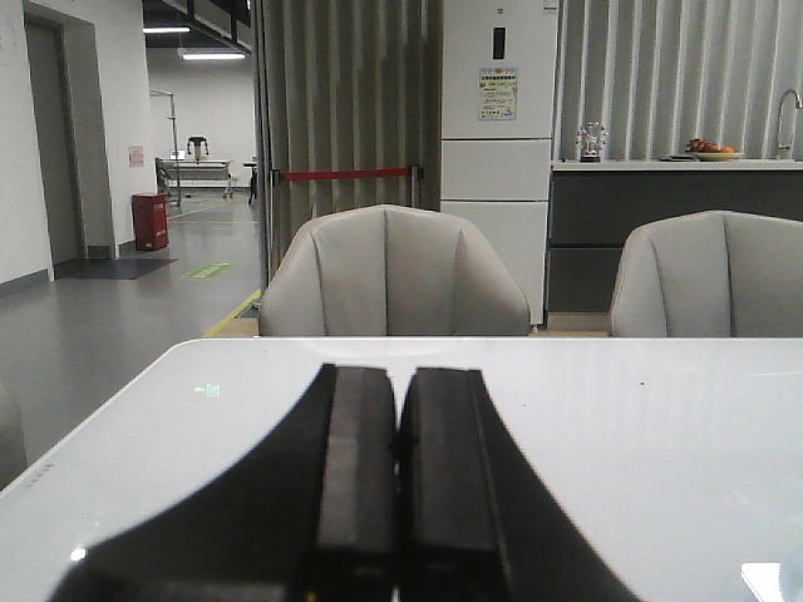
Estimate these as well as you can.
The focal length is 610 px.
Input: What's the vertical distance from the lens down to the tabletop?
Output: 282 millimetres
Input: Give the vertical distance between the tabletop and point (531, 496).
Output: 237 millimetres
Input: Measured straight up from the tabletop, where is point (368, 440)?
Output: 239 millimetres
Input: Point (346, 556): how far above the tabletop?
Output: 236 millimetres
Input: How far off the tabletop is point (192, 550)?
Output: 239 millimetres
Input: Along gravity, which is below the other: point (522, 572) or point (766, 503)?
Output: Point (766, 503)
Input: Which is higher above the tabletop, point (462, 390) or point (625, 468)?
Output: Point (462, 390)
